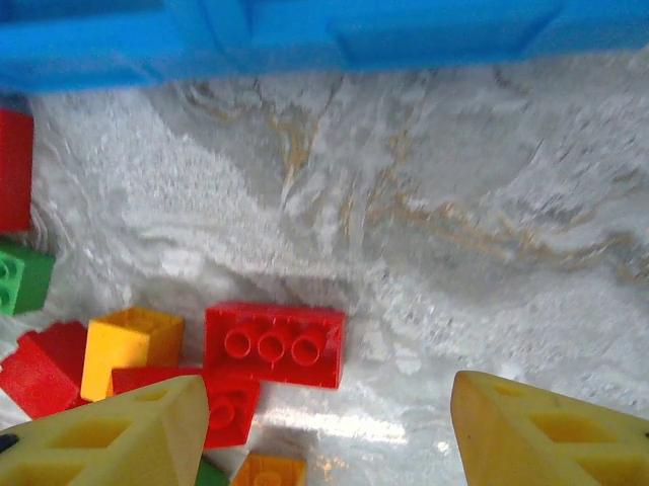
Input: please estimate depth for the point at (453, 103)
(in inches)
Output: 7.1 in
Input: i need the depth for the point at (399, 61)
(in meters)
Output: 0.157 m
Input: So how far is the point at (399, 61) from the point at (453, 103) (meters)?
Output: 0.038 m
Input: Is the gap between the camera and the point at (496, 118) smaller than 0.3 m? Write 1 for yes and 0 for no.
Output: 1
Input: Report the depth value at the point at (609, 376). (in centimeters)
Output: 17.6 cm
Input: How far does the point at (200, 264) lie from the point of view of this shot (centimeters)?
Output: 20.6 cm
